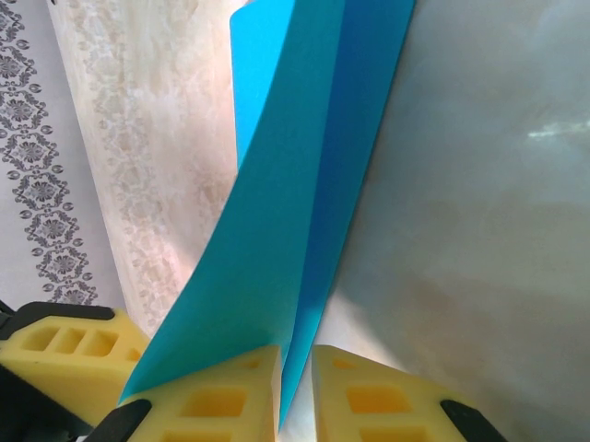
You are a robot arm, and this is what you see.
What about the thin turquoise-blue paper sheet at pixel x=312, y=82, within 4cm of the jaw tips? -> no
